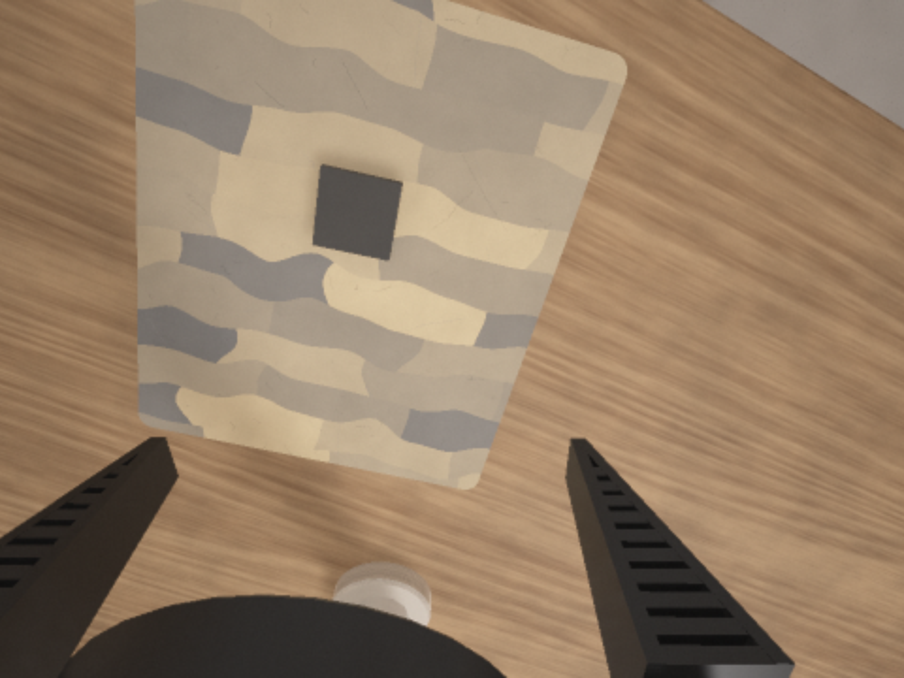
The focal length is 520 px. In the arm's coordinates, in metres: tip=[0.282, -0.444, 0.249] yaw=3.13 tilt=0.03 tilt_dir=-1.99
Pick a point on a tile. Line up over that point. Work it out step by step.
Tile: pixel (356, 211)
Going straight down, the gripper lands at: (416, 242)
Error right in the picture ≈ -0.035 m
Error up in the picture ≈ 0.022 m
Picture right, in the arm's axes = (cos(yaw), sin(yaw)) = (cos(3.13), sin(3.13)) = (-1.000, 0.012)
Picture up, in the arm's axes = (-sin(yaw), cos(yaw)) = (-0.012, -1.000)
Move = error right · picture right + error up · picture up = -0.035 · (-1.000, 0.012) + 0.022 · (-0.012, -1.000) = (0.035, -0.022) m
New position = tip + move = (0.282, -0.444) + (0.035, -0.022) = (0.317, -0.466) m
Length of the move = √(0.035² + (-0.022)²) = 0.041 m
Lined up before the move (within 0.02 m)? 0.041 ≥ 0.02, so no
